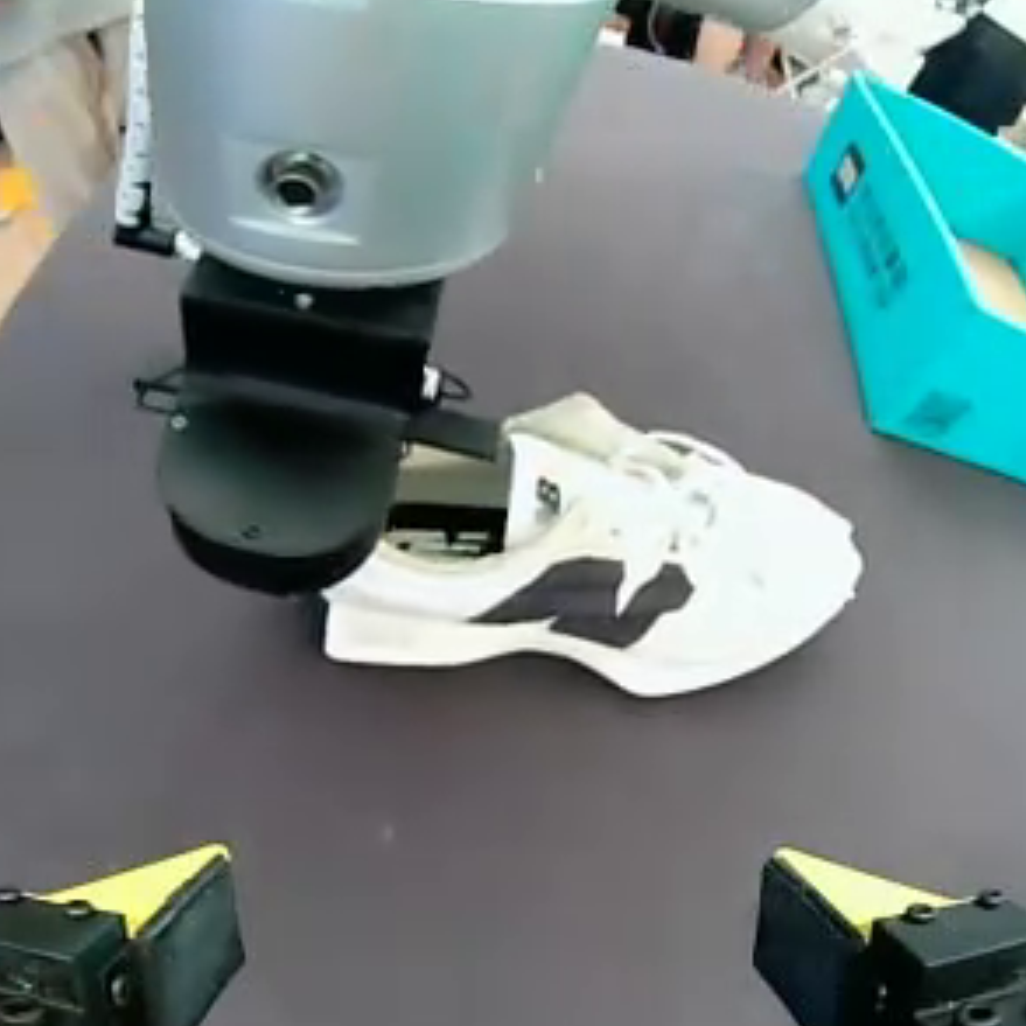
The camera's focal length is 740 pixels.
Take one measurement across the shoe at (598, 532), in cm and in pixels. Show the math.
Actual size ≈ 12.0 cm
Edge pixels: (584, 664), (612, 414)
Apparent size = √((612 - 584)² + (664 - 414)²) = 252 px
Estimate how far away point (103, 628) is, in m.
0.35
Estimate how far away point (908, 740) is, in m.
0.39
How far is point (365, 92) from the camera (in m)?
0.10
